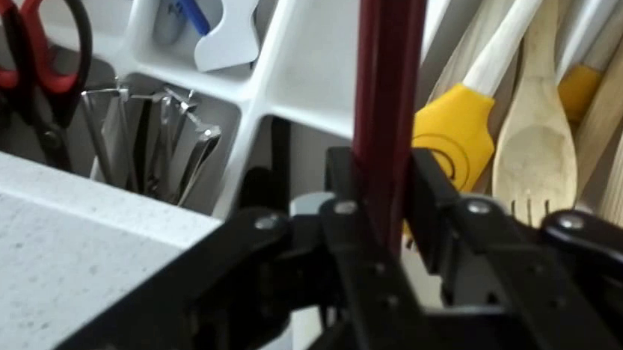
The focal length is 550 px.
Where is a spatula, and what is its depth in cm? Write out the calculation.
Pixel: (399, 8)
Endpoints: (357, 53), (420, 56)
Span in the image = sqrt((420 - 357)^2 + (56 - 53)^2) = 63 px
Actual span ≈ 1.6 cm
Depth = focal length * actual span / span in the image = 550 * 1.6 / 63 = 14.0 cm
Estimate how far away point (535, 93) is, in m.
0.368
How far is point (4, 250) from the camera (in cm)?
29.6
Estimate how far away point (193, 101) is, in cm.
37.9
